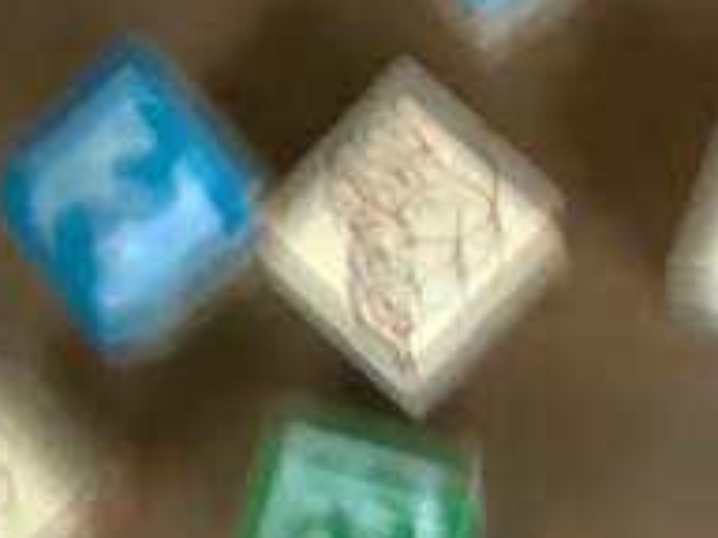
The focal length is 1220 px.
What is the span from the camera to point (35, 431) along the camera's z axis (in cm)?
17.8

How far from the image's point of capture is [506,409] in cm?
19.8

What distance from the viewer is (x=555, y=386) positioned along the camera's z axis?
0.647 ft

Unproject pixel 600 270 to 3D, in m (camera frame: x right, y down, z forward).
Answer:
(0.036, 0.000, 0.197)

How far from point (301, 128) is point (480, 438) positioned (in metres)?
0.058

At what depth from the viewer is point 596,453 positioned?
0.196 meters

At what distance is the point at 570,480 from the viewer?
0.646 ft

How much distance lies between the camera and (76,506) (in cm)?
17.5

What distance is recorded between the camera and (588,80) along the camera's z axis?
7.80 inches

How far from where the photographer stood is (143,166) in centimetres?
17.2

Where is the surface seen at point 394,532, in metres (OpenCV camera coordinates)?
(0.004, 0.036, 0.168)

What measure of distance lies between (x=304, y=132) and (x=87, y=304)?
0.050 m

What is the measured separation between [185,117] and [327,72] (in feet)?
0.124

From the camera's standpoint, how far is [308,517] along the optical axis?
0.170 metres

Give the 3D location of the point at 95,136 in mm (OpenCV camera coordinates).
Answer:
(-39, -19, 173)
